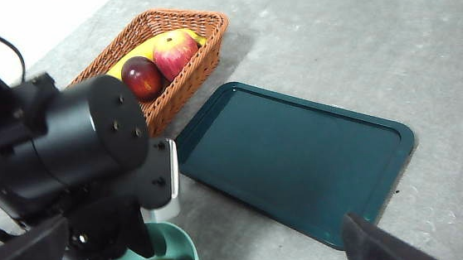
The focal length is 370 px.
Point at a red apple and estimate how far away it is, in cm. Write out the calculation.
Location: (174, 50)
Opposite edges: (158, 67), (188, 34)
Span in the image = sqrt((188 - 158)^2 + (67 - 34)^2) = 45 px
Actual span ≈ 6.5 cm
Distance = focal length * actual span / span in the image = 370 * 6.5 / 45 = 53.4 cm
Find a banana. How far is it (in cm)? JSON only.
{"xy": [144, 50], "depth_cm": 59.5}
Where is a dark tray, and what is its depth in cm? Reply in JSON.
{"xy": [309, 162], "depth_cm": 42.4}
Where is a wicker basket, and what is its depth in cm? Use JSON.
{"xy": [153, 21], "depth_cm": 66.1}
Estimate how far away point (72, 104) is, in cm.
20.8
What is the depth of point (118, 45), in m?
0.632
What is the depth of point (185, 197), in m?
0.453
